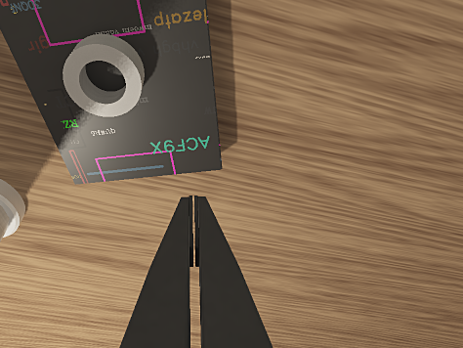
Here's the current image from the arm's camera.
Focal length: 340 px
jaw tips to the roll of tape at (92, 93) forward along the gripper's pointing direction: 110 mm
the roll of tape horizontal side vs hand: left
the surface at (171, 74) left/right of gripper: left
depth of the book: 218 mm
